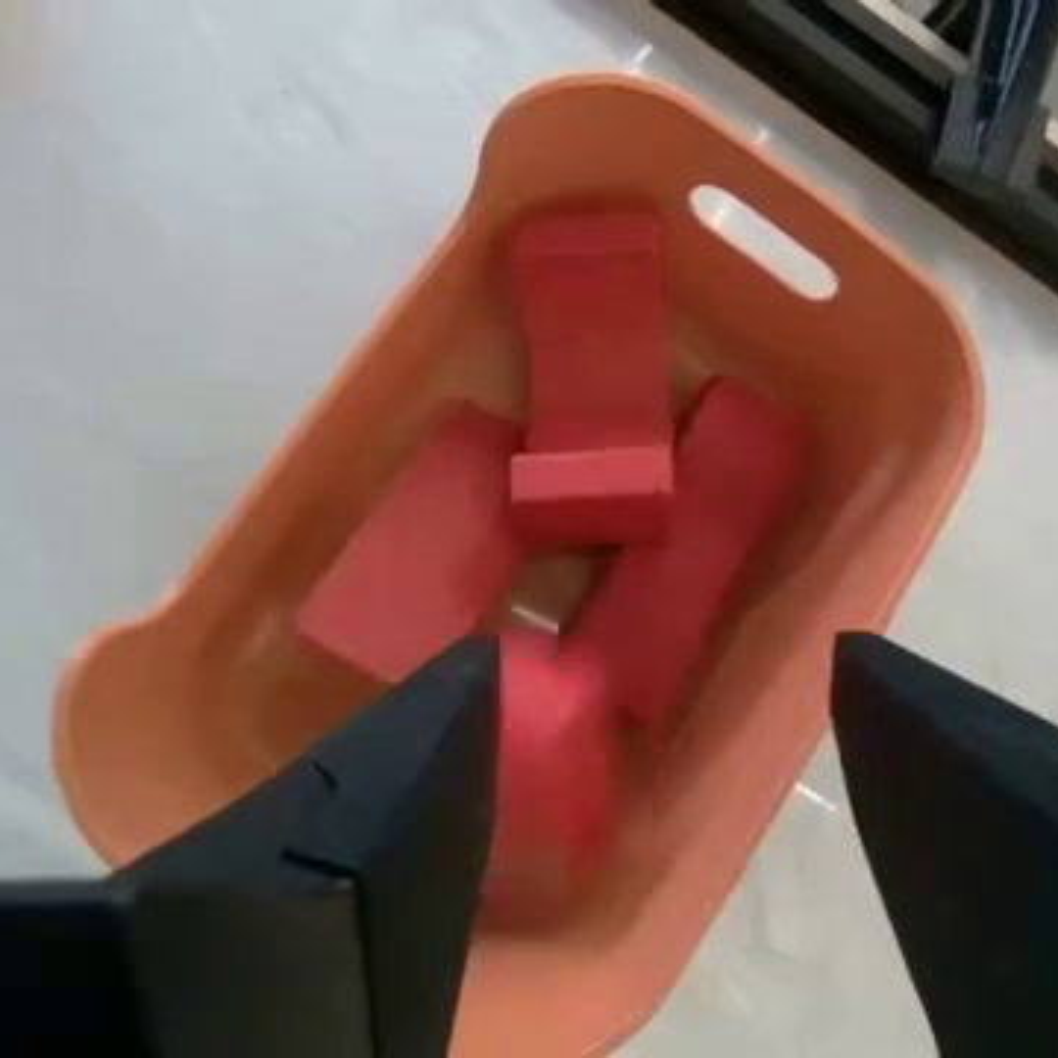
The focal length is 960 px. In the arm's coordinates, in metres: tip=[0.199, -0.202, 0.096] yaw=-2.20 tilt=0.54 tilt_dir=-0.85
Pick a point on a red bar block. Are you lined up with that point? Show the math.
Red bar block: at (556, 765)
Spot straight below the gripper: (600, 685)
Offset right in the image ≈ -0.009 m
Offset up in the image ≈ -0.015 m
Image right, in the arm's axes = (cos(yaw), sin(yaw)) = (cos(-2.20), sin(-2.20)) = (-0.589, -0.808)
Image up, in the arm's axes = (-sin(yaw), cos(yaw)) = (0.808, -0.589)
Move = offset right × image right + offset up × image up = -0.009 × (-0.589, -0.808) + (-0.015) × (0.808, -0.589) = (-0.007, 0.016) m
Goal = tip + move = (0.199, -0.202) + (-0.007, 0.016) = (0.192, -0.186) m
Distance to move = √((-0.007)² + 0.016²) = 0.017 m
Lined up (within 0.02 m)? 0.017 < 0.02, so yes
